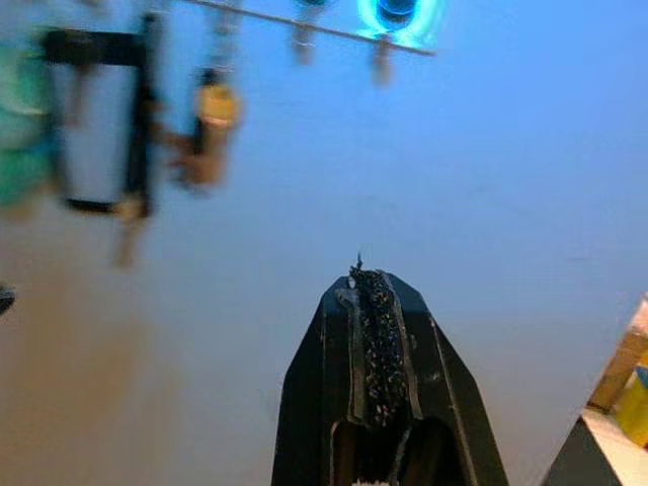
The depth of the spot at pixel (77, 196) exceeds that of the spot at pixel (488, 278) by 4 cm.
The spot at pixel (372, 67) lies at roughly 24 cm from the camera.
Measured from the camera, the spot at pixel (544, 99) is 23 cm away.
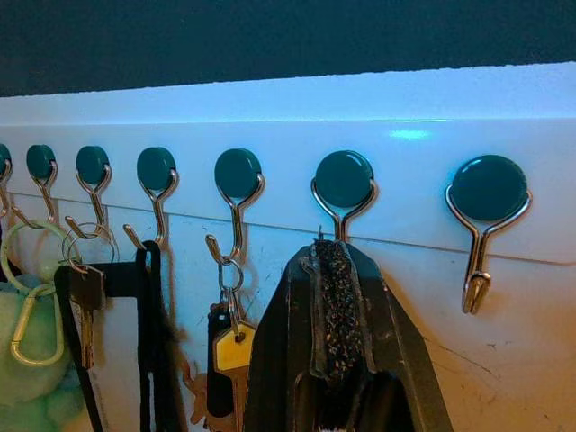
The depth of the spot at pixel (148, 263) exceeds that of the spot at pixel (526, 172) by 6 cm.
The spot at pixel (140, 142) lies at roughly 16 cm from the camera.
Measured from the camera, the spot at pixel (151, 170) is 16 cm away.
